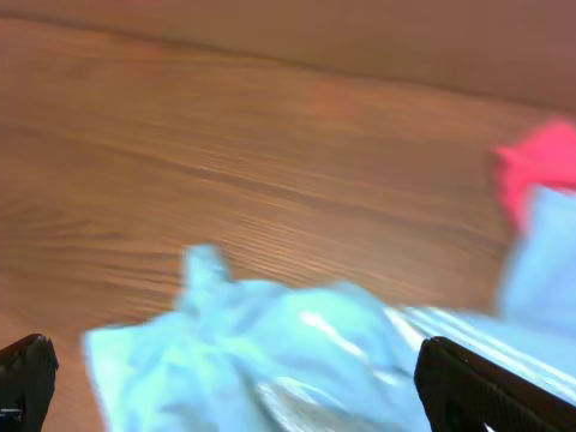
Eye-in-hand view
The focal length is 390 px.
[request] Before grasping the blue cloth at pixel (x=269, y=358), what lateral and vertical alignment move is needed?
[reply] right: 1.0 inches and down: 6.3 inches
[request] Along the tool's pointing axis, how far past the tip is the blue cloth?
[reply] 6.3 inches
